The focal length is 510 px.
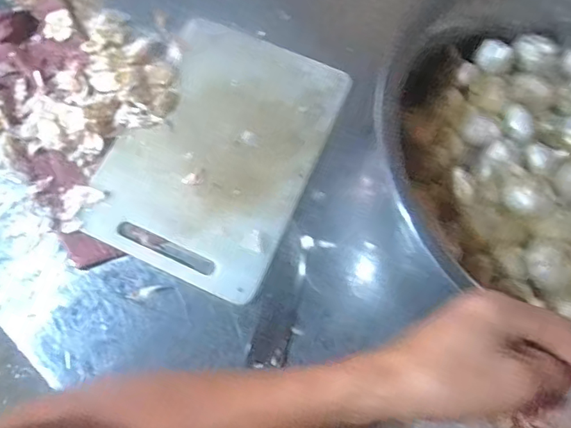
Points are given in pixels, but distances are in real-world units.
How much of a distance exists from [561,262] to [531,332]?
0.262 m

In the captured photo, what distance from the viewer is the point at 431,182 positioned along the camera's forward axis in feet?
1.873

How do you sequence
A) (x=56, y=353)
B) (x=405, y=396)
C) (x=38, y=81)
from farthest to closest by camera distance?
1. (x=38, y=81)
2. (x=56, y=353)
3. (x=405, y=396)

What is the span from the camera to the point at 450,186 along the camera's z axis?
55.9 cm

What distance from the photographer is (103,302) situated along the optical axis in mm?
564

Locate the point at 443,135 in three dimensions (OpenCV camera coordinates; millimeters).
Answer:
(175, -88, 597)

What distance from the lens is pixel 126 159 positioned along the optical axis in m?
0.607

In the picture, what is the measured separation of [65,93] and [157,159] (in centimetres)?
15.1

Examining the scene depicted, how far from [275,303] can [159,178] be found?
0.206 m

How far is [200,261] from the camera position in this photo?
58.7cm

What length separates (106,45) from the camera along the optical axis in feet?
2.154

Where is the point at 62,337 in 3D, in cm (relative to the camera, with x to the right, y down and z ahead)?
(-25.0, 14.0, 54.3)

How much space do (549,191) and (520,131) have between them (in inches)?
3.01

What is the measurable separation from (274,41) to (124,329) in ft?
1.414

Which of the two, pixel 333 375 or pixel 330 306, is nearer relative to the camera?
pixel 333 375

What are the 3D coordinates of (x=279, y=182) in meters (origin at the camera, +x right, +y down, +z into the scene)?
(-0.008, -0.038, 0.623)

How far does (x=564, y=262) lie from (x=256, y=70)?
1.377 feet

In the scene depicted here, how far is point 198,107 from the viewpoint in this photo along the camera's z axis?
0.646m

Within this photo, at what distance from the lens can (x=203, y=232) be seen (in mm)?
596

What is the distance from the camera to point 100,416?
11.90 inches

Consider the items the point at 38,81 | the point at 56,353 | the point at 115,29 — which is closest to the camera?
the point at 56,353

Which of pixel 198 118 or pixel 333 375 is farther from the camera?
pixel 198 118

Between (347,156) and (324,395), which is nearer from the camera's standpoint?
(324,395)
